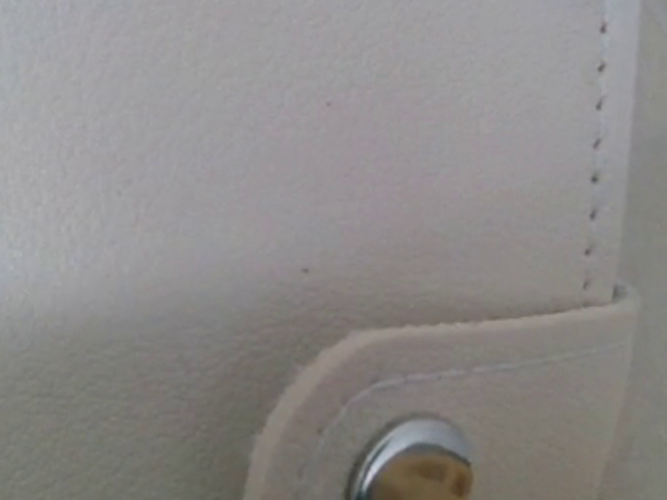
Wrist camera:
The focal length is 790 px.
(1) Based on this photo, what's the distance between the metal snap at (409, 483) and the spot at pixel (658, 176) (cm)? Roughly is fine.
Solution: It's about 8 centimeters.
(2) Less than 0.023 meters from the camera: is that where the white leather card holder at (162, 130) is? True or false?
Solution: false
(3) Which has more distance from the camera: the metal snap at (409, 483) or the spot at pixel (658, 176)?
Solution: The spot at pixel (658, 176) is the farther one.
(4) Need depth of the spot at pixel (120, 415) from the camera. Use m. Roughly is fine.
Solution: The spot at pixel (120, 415) sits about 0.05 meters away.
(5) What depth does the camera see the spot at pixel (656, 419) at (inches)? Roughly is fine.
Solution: Roughly 5 inches.
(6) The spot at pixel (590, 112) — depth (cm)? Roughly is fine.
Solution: The spot at pixel (590, 112) sits about 6 centimeters away.
